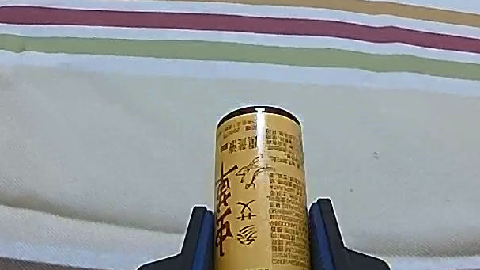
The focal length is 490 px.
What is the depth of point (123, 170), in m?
0.156
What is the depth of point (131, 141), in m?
0.165
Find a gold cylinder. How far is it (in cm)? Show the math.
Location: (260, 182)
Edge pixels: (214, 210), (305, 207)
Apparent size = √((305 - 214)² + (210 - 207)²) = 91 px
Real size ≈ 2.2 cm
Distance = focal length × real size / apparent size = 490 × 2.2 / 91 = 11.8 cm
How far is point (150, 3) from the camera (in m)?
0.218
